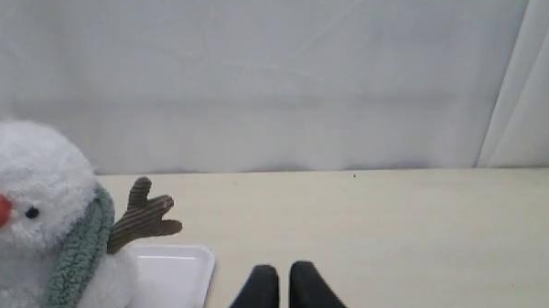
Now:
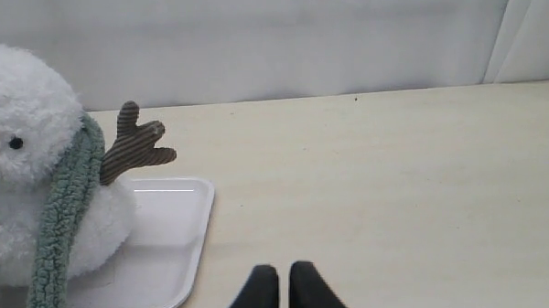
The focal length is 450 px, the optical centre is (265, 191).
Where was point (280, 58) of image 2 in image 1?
[284, 134]
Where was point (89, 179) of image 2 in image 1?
[97, 248]
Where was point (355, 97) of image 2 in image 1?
[354, 173]
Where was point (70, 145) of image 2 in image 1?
[83, 216]
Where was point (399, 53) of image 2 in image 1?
[396, 135]
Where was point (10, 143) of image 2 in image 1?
[27, 213]
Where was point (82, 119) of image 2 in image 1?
[96, 190]
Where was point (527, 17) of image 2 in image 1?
[517, 108]
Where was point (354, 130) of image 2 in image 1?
[352, 205]
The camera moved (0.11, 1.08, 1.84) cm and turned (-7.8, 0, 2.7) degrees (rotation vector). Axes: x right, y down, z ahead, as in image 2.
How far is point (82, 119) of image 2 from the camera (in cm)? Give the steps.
Match in image 1: (96, 190)
Lens distortion: small
Without the rotation = (96, 190) rotated by (7.8, 0, -2.7) degrees = (93, 136)
Parallax in y = 136 - 119 = 17 px
Pixels from centre = 136 - 191 = -55 px
Depth = (focal length × move down - pixels from centre × move ahead) / parallax = (450 × 1.08 - (-55) × 1.84) / 17 = (486 - (-101.2)) / 17 = 587.2 / 17 = 34.5 cm
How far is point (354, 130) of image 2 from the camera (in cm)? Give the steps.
Match in image 1: (352, 205)
Lens distortion: small
Without the rotation = (352, 205) rotated by (7.8, 0, -2.7) degrees = (352, 139)
Parallax in y = 139 - 130 = 9 px, too small to triangulate
Depth ≈ 59.5 cm
